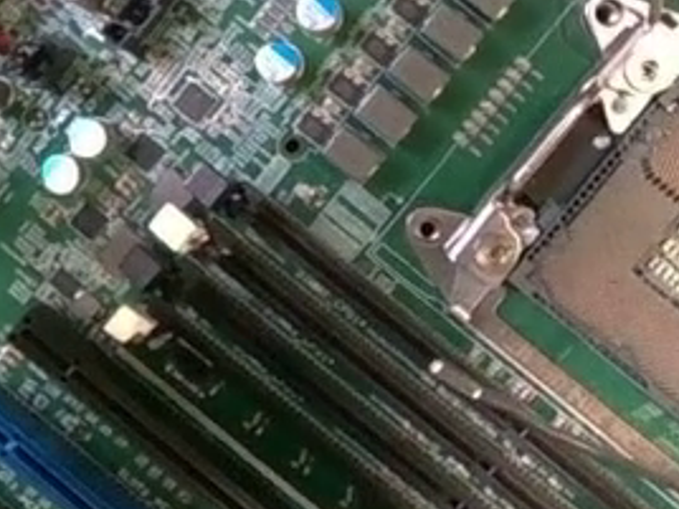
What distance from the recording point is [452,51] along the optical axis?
0.643 feet

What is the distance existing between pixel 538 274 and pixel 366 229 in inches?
1.42

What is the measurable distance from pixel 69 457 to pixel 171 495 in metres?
0.023

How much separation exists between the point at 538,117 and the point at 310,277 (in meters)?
0.057

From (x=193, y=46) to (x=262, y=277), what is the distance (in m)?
0.050

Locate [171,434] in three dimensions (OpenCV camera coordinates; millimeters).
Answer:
(-34, 36, 204)

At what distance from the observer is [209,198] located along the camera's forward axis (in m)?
0.188

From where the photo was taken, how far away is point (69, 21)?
205 mm

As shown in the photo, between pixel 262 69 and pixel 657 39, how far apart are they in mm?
79

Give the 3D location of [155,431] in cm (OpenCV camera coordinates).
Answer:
(-3.7, 3.6, 20.3)

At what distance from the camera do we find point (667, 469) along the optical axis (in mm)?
208

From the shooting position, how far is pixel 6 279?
0.213 meters

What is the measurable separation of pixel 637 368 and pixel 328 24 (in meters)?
0.093

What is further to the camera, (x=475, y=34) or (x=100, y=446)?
(x=100, y=446)

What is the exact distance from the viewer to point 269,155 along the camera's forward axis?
20.6 cm

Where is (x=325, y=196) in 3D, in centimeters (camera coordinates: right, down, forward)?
(-0.3, -1.2, 20.7)

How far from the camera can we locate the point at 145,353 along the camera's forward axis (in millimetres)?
211

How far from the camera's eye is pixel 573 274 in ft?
0.670

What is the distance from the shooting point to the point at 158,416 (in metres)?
0.205

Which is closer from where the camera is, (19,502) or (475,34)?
(475,34)
